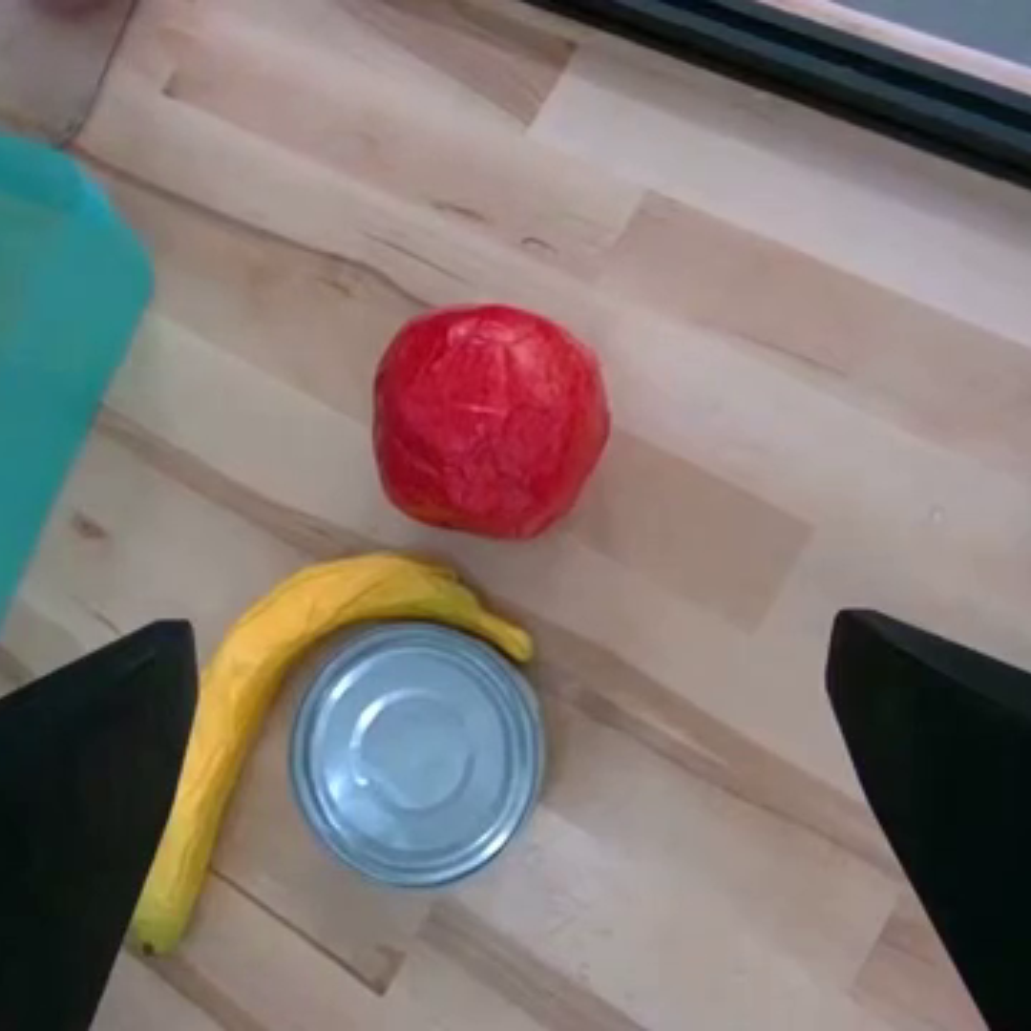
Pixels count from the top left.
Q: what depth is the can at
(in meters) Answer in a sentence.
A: From the lens, the can is about 0.311 m away.
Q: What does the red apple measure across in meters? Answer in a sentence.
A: The red apple has a width of 0.073 m.
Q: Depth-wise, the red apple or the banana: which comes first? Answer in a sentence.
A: Between the red apple and the banana, the one that comes first in depth is the red apple.
